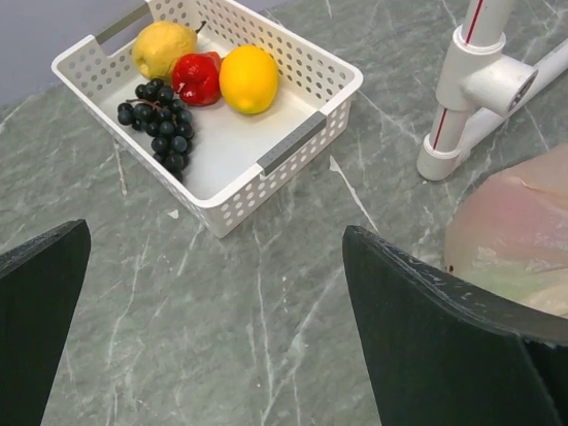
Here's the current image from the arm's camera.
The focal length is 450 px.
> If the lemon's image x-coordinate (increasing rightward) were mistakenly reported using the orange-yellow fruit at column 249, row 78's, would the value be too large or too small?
too large
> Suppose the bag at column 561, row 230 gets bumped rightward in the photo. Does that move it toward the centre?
no
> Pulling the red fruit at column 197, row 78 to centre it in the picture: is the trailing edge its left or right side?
left
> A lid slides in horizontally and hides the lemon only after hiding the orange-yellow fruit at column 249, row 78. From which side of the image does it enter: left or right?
right
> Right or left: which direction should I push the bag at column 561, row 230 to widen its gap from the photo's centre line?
right
